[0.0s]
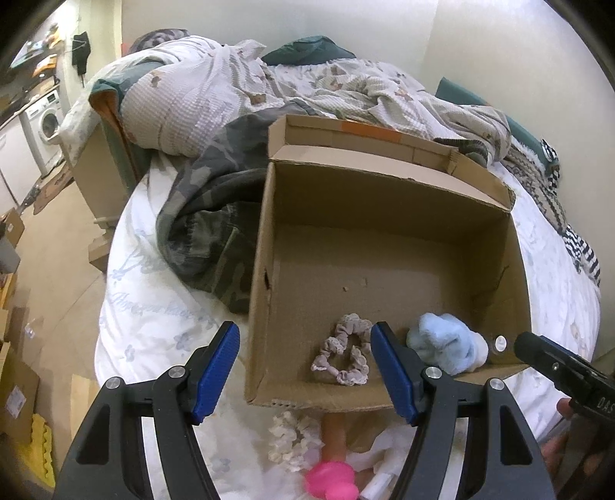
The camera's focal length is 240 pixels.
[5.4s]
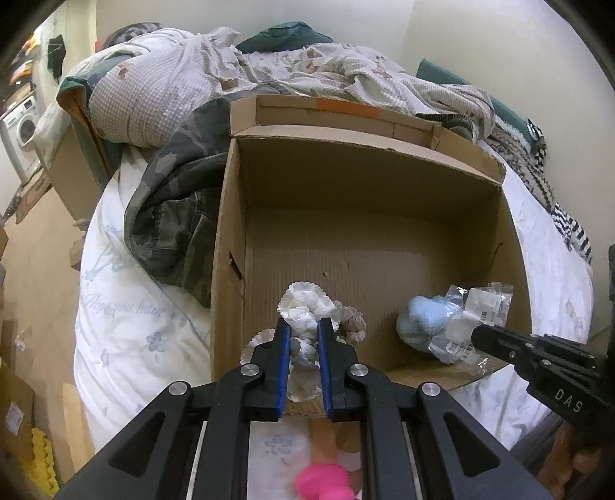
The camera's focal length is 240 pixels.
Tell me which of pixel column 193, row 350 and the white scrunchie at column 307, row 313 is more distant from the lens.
pixel column 193, row 350
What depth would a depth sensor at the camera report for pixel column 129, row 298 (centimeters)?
roughly 20 cm
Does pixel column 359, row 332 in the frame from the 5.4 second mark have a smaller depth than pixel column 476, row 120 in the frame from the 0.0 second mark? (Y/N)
Y
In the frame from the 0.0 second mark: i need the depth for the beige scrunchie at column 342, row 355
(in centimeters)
roughly 22 cm
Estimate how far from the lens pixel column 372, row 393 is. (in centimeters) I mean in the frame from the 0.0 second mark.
roughly 17 cm
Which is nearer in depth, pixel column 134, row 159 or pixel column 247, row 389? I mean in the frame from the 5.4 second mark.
pixel column 247, row 389
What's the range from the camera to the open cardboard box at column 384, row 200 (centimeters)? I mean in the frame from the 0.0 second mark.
roughly 22 cm
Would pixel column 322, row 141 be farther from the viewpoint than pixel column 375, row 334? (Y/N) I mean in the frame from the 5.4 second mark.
N
